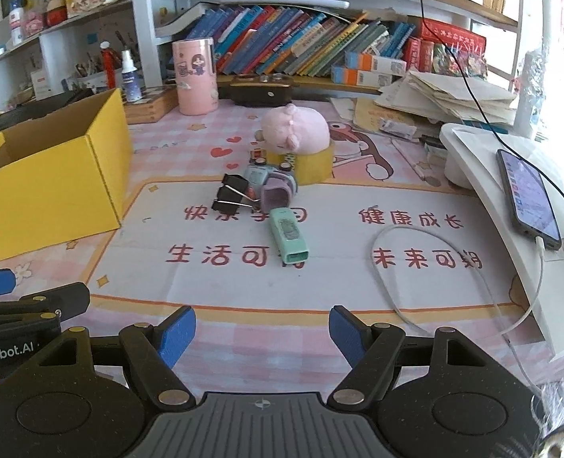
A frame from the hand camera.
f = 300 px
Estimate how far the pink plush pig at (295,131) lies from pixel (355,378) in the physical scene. 0.284 metres
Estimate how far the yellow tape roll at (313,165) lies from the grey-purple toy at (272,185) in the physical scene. 0.075 metres
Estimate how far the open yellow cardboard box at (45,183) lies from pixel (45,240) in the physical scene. 0.082 metres
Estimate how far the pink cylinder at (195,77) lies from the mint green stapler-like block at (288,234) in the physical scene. 0.428 metres
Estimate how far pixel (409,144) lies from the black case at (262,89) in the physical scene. 0.316 metres
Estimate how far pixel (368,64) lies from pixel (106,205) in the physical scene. 0.633 metres
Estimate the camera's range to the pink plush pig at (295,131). 0.309 metres
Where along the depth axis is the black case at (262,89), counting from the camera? 0.576 metres
